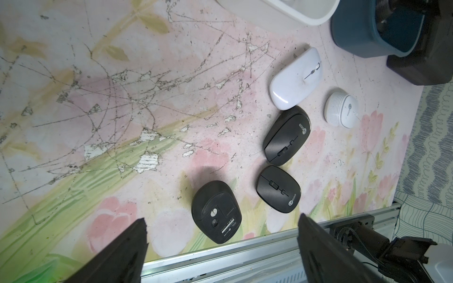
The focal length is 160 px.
Scanning the picture left to right like English text, which would you reach first, the upturned black mouse at (216,213) or the glossy white mouse at (295,78)?
A: the upturned black mouse
B: the glossy white mouse
Answer: A
Suppose the glossy white mouse at (295,78) is rotated so it points at the upturned black mouse at (216,213). Does it then point right or left in the camera's view?
A: right
B: left
Answer: B
For someone facing the lens head-on, which arm, left or right, would have to reach across their body to touch the ribbed white mouse at (341,109)?
A: right
B: left
Answer: A
